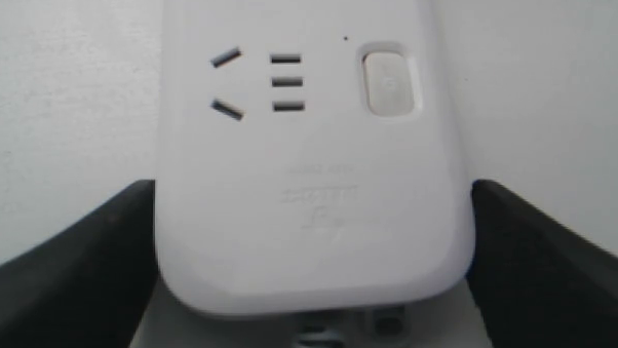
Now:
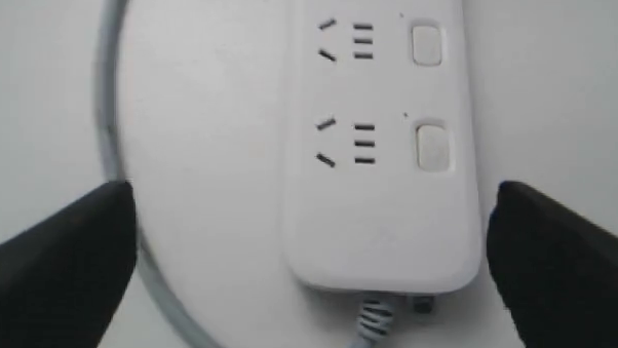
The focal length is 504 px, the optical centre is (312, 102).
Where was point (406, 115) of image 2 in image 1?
[346, 39]
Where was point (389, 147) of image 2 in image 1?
[325, 83]
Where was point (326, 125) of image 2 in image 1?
[227, 60]
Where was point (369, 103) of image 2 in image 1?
[290, 24]
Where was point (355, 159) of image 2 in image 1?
[274, 106]
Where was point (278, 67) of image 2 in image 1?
[160, 1]
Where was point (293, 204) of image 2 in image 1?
[175, 180]
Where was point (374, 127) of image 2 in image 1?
[300, 59]
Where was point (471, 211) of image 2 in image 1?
[452, 170]
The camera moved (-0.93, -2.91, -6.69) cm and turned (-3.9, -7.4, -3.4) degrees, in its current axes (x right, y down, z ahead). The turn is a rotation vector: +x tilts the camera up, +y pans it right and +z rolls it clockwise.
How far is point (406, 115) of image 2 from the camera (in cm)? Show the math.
Same point in image 1: (346, 39)
Lens distortion: small
With the camera's turn undone = (346, 39) rotated by (3.9, 7.4, 3.4) degrees = (418, 6)
Shift in y = 6 - 115 = -109 px
Pixels from centre = 6 - 102 = -96 px
Depth = (focal length * move down - pixels from centre * move ahead) / shift = (504 * (-2.91) - (-96) * (-6.69)) / (-109) = (-1466.64 - 642.24) / (-109) = -2108.88 / (-109) = 19.3 cm
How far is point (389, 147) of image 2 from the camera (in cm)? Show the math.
Same point in image 1: (325, 83)
Lens distortion: small
With the camera's turn undone = (325, 83) rotated by (3.9, 7.4, 3.4) degrees = (393, 51)
Shift in y = 51 - 147 = -96 px
Pixels from centre = 51 - 102 = -51 px
Depth = (focal length * move down - pixels from centre * move ahead) / shift = (504 * (-2.91) - (-51) * (-6.69)) / (-96) = (-1466.64 - 341.19) / (-96) = -1807.83 / (-96) = 18.8 cm
